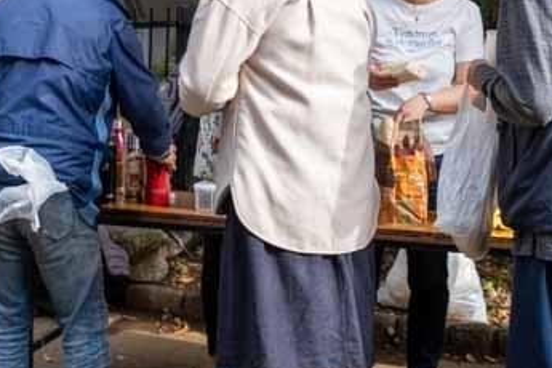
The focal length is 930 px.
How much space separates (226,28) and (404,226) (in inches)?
44.1

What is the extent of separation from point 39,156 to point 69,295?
1.59ft

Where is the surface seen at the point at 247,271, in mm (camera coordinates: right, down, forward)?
(-83, 247, 2661)

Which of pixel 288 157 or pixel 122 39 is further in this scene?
pixel 122 39

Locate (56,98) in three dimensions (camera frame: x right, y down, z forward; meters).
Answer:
(-0.72, -0.28, 3.01)

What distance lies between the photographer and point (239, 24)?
2.55 meters

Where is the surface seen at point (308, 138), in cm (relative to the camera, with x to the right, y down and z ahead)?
(9, -13, 265)

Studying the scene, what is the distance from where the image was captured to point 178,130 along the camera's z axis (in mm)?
5365

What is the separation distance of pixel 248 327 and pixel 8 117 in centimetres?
107

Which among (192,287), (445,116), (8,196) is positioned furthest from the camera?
(192,287)

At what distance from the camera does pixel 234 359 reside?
2.68 metres

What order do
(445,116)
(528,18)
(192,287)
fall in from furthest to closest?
(192,287) → (445,116) → (528,18)

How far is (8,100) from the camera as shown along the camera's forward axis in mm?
3015

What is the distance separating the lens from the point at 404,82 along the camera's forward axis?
11.1 feet

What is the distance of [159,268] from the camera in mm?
5435

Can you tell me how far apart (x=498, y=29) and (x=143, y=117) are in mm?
1267

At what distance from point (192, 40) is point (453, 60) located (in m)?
1.55

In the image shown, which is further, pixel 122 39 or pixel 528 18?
pixel 122 39

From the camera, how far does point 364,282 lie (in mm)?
2898

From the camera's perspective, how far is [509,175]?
2634 millimetres

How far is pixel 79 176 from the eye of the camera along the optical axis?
3.08 meters

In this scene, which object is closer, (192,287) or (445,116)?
(445,116)

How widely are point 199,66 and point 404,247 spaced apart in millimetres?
1127
